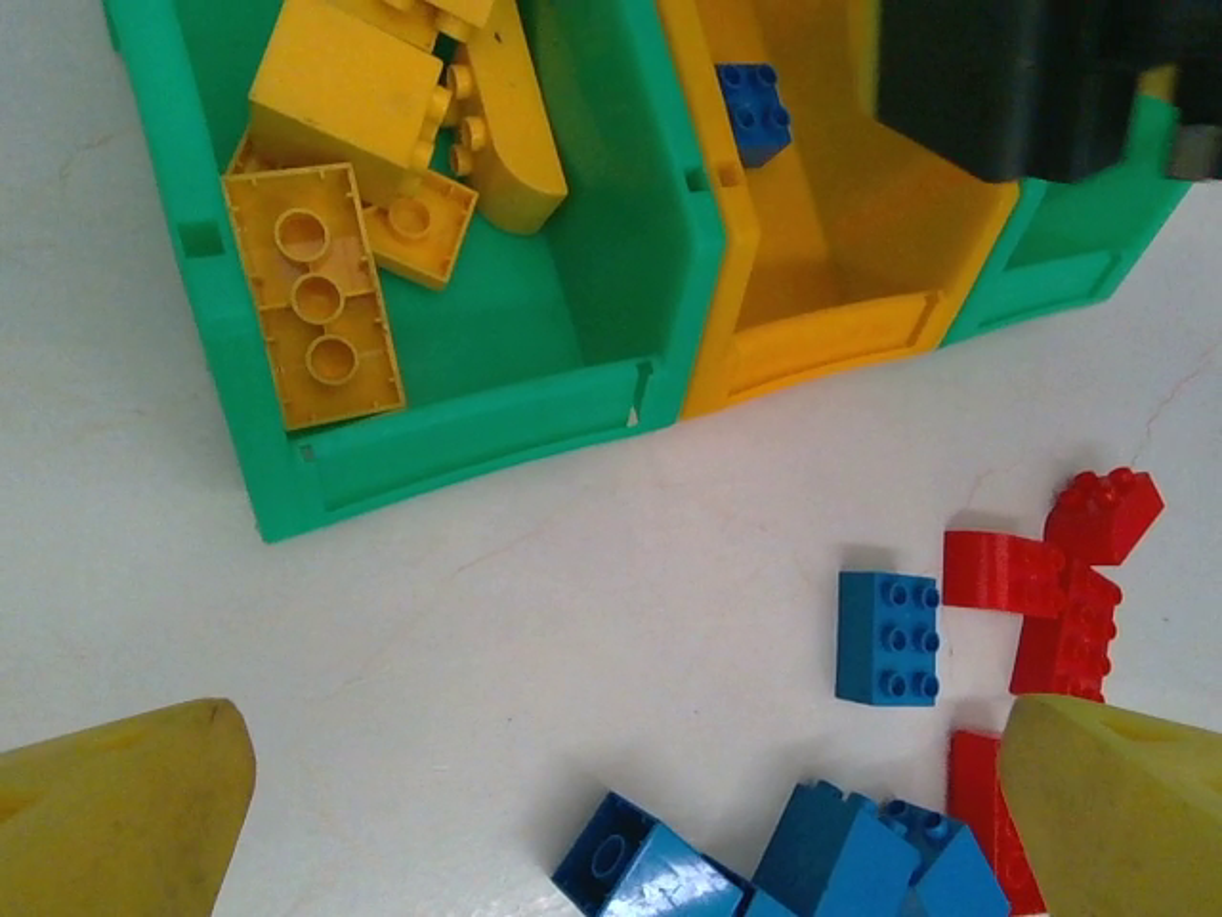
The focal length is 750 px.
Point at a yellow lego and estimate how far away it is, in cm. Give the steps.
Pixel: (503, 148)
Opposite edges: (461, 132), (545, 108)
Span in the image = √((545 - 461)² + (132 - 108)²) = 87 px
Actual span ≈ 2.6 cm
Depth = focal length × actual span / span in the image = 750 × 2.6 / 87 = 22.4 cm
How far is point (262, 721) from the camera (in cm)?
19.9
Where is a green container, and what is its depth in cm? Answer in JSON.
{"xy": [558, 342], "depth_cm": 24.6}
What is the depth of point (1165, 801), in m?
0.067
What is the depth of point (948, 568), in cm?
31.5
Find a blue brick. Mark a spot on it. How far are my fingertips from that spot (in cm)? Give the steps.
Where the fingertips would meet: pixel (624, 736), depth ≈ 9.4 cm
Blue brick: pixel (888, 640), depth ≈ 26.9 cm
Forward = object depth - fingertip depth = 26.9 - 9.4 = 17.5 cm
Right of the fingertips ≈ 9.8 cm
Down from the fingertips ≈ 3.1 cm
Total distance = √(forward² + right² + down²) = √(17.5² + 9.8² + 3.1²) = 20.3 cm
